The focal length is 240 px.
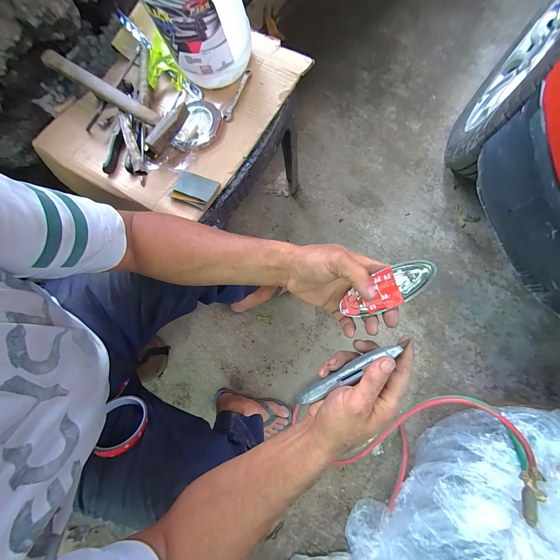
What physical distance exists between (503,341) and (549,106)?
0.703 meters

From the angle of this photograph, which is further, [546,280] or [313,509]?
[313,509]

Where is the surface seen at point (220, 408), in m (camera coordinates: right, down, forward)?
(-0.171, 0.365, 0.685)

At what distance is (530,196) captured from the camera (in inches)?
18.86

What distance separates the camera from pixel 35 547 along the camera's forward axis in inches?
7.93

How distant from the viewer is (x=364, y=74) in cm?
101.2

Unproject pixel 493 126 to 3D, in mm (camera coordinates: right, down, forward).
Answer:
(535, -383, 601)

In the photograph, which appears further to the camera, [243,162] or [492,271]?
[492,271]

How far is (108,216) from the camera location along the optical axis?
272 millimetres

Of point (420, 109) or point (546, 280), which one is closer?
point (546, 280)

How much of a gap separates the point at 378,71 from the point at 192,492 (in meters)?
1.469

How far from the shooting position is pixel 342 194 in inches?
35.96

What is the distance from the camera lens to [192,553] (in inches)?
9.64

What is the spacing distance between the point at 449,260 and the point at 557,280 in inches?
15.92

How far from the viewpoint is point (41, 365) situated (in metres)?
0.234

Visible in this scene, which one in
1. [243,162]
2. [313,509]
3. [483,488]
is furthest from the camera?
[313,509]

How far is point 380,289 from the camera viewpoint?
280mm

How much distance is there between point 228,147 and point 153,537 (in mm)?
565

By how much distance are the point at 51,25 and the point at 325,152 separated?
2.712 ft

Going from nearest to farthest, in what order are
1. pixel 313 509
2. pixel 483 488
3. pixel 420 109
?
pixel 483 488 < pixel 313 509 < pixel 420 109

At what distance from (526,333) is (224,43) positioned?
1172 millimetres

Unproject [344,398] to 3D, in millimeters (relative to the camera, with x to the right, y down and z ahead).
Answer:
(66, 121, 246)

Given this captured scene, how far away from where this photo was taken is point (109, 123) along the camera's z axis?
1.594 feet
